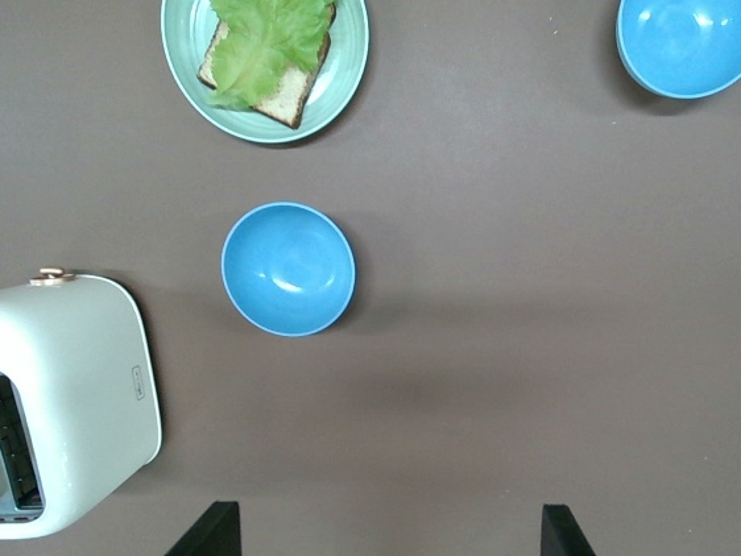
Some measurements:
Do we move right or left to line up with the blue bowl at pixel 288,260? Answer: left
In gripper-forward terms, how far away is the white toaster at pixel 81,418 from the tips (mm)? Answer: approx. 295 mm
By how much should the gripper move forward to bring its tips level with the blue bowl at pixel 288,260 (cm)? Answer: approx. 40.0 cm
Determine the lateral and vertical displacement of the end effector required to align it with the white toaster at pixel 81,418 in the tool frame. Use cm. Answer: 30.6 cm left, 5.2 cm down
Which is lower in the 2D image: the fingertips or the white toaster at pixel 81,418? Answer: the fingertips
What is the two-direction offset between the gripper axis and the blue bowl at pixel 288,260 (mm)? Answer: 140 mm left, 94 mm up
